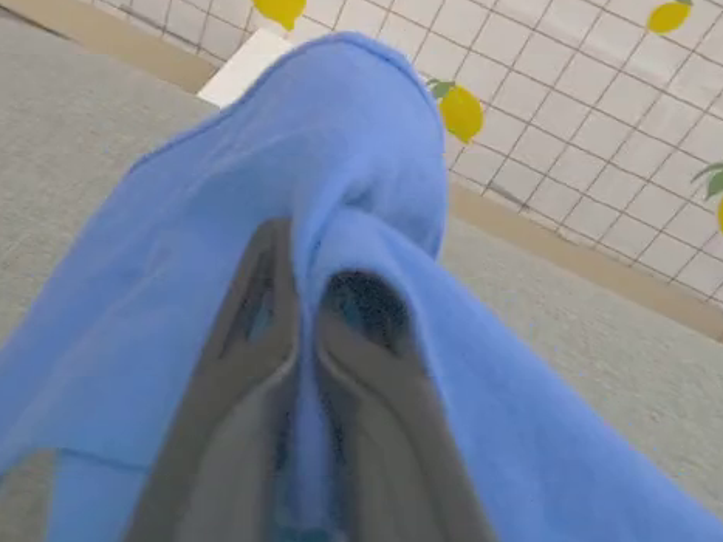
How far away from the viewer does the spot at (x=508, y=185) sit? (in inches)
Depth: 36.9 in.

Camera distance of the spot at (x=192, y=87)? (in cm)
Looks like 96.3 cm.

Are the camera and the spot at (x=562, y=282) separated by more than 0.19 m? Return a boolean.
true

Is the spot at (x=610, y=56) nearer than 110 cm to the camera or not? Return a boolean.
true

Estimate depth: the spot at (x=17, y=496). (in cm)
Estimated at 21.3 cm.

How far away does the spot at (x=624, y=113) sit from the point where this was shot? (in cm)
Around 84.7 cm.

